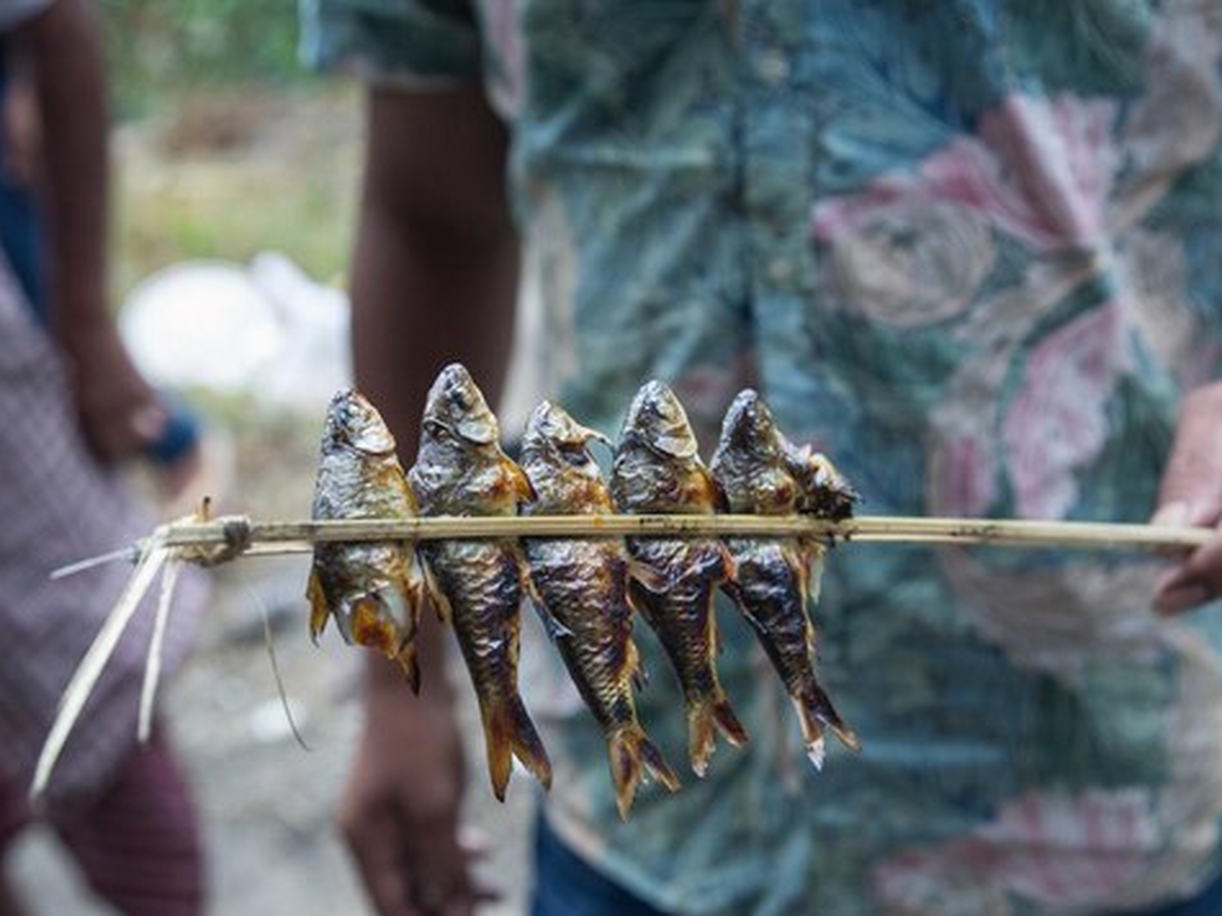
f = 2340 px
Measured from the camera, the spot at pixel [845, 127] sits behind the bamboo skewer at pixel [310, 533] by 25.1 centimetres.
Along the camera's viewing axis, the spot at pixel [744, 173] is 106.9 centimetres out.
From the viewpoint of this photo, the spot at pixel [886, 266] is 106.6 centimetres away.
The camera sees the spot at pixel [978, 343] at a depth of 107.2 centimetres.
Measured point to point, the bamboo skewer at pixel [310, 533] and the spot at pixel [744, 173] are 35.2 centimetres apart.
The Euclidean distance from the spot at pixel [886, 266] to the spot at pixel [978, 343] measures 5.6 centimetres.
